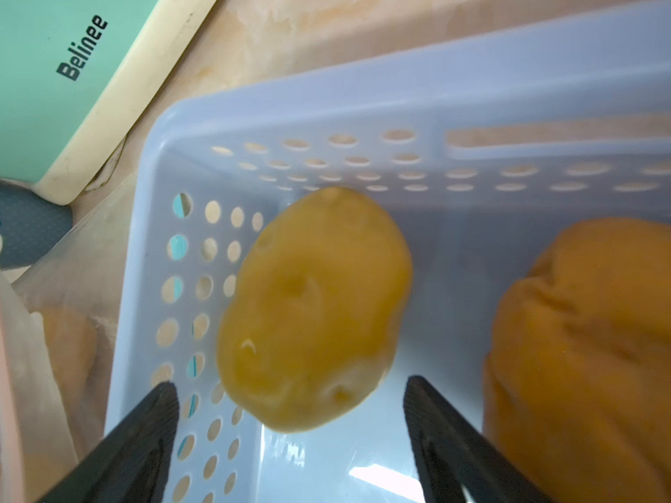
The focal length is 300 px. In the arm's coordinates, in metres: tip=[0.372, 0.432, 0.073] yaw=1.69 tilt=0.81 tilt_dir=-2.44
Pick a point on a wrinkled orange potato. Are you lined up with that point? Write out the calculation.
Wrinkled orange potato: at (309, 329)
Spot straight below the gripper: (293, 397)
Error right in the image: about 0.007 m
Error up in the image: about 0.020 m
Image right, in the arm's axes = (cos(yaw), sin(yaw)) = (cos(1.69), sin(1.69)) = (-0.119, 0.993)
Image up, in the arm's axes = (-sin(yaw), cos(yaw)) = (-0.993, -0.119)
Move = error right * image right + error up * image up = 0.007 * (-0.119, 0.993) + 0.020 * (-0.993, -0.119) = (-0.021, 0.005) m
New position = tip + move = (0.372, 0.432) + (-0.021, 0.005) = (0.351, 0.437) m
Length of the move = sqrt((-0.021)^2 + 0.005^2) = 0.022 m
Lined up (within 0.02 m)? 0.022 >= 0.02, so no
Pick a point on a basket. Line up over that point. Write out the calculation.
Basket: at (353, 125)
Spot straight below the gripper: (293, 397)
Error right in the image: about 0.030 m
Error up in the image: about 0.070 m
Image right, in the arm's axes = (cos(yaw), sin(yaw)) = (cos(1.69), sin(1.69)) = (-0.119, 0.993)
Image up, in the arm's axes = (-sin(yaw), cos(yaw)) = (-0.993, -0.119)
Move = error right * image right + error up * image up = 0.030 * (-0.119, 0.993) + 0.070 * (-0.993, -0.119) = (-0.073, 0.021) m
New position = tip + move = (0.372, 0.432) + (-0.073, 0.021) = (0.299, 0.453) m
Length of the move = sqrt((-0.073)^2 + 0.021^2) = 0.076 m
Already lined up (within 0.02 m)? 0.076 >= 0.02, so no
